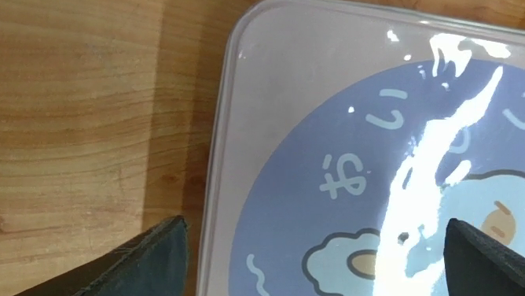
> Side of the lid near column 409, row 120 with respect to the end effector: left or right?
right
> how far till the fingertips are even with the lid near column 409, row 120
around 1.4 inches
